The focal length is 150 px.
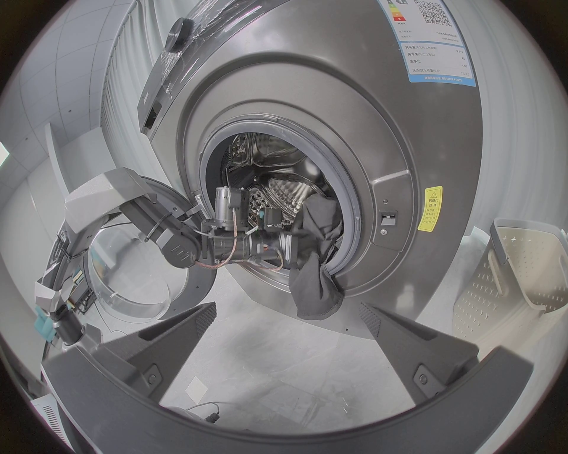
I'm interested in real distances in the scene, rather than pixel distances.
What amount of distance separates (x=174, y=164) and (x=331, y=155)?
34.5 centimetres

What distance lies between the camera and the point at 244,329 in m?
0.56

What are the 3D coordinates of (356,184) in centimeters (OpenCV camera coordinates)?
(8.1, -4.7, 15.9)

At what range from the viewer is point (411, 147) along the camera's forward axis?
0.10 m

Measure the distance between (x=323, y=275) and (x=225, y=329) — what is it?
57.9cm

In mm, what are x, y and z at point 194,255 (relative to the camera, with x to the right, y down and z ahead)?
(-135, 43, 212)

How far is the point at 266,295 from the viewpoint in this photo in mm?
503

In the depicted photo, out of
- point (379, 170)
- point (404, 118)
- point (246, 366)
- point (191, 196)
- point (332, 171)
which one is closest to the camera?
point (404, 118)

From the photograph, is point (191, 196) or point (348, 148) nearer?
point (348, 148)

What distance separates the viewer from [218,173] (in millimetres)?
306

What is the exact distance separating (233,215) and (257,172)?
1.334 ft

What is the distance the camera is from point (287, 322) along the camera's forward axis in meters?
0.54

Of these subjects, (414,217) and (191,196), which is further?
(191,196)

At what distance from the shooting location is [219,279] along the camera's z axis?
0.88 metres

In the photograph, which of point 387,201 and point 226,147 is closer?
point 387,201

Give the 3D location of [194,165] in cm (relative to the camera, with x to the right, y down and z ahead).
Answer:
(-18.2, -12.6, 27.7)

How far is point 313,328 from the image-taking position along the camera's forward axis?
0.49 meters

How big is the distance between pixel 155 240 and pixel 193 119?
0.20 meters

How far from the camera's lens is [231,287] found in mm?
793

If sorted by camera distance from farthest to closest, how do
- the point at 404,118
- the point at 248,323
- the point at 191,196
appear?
the point at 248,323 > the point at 191,196 > the point at 404,118

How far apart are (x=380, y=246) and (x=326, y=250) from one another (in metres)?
0.12

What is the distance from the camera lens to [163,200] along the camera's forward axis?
0.29 meters

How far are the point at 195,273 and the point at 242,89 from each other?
426mm
